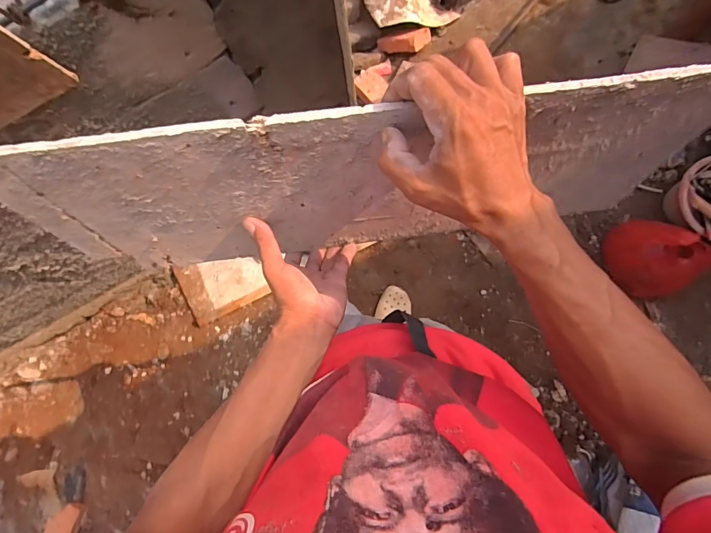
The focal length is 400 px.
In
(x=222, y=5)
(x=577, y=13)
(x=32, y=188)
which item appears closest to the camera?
(x=32, y=188)

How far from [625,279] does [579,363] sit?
1.31 meters

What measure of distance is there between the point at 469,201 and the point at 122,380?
57.96 inches

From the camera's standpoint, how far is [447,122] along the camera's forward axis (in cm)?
26.7

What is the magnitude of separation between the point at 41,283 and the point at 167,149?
3.168 feet

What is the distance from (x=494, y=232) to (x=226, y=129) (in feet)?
0.69

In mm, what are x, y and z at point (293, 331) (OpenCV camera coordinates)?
(-62, 64, 399)

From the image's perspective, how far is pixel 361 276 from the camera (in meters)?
1.35

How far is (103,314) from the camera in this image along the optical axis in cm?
138.4

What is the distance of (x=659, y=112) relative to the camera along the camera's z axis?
14.25 inches

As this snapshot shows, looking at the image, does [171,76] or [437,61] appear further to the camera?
[171,76]

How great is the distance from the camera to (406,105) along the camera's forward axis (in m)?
0.30

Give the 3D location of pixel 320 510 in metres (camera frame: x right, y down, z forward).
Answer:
(-0.019, 0.131, 0.216)

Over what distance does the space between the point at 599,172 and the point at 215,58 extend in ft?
1.77

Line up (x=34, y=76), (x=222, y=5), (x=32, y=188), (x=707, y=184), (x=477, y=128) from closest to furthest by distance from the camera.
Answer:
(x=477, y=128), (x=32, y=188), (x=34, y=76), (x=222, y=5), (x=707, y=184)

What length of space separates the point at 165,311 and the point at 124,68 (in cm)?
101.7

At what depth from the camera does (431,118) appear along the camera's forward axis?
0.28 m

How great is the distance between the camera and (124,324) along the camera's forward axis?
1.40 meters

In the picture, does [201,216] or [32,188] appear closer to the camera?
[32,188]

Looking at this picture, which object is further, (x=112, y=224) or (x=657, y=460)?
(x=112, y=224)

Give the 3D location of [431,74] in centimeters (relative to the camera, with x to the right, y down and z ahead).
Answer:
(5.1, -12.8, 26.9)

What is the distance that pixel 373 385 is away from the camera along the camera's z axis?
0.35m

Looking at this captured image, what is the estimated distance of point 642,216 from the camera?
135.4 centimetres
